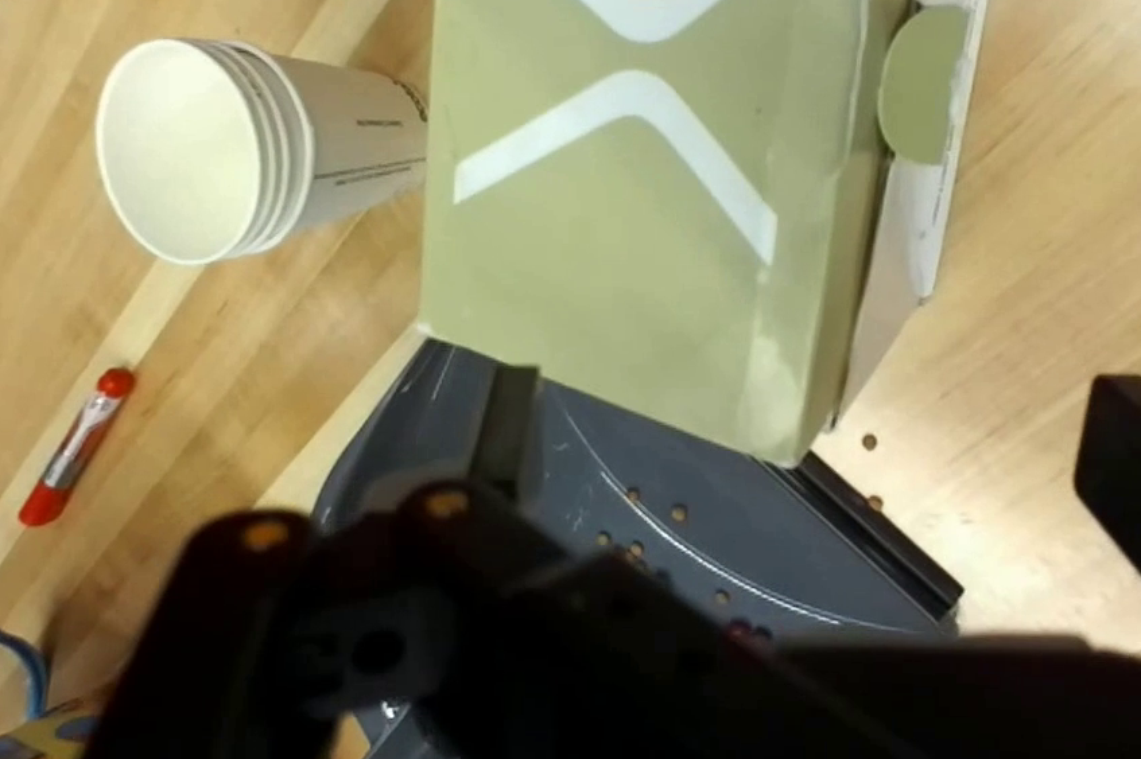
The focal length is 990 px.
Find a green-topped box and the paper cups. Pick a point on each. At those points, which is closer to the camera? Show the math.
Green-topped box: pixel (654, 123), depth ≈ 21.6 cm
Paper cups: pixel (283, 151), depth ≈ 34.3 cm
Depths: 21.6 < 34.3
Closer: green-topped box
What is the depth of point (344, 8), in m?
0.445
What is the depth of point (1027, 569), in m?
0.360
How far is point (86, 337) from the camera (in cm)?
56.9
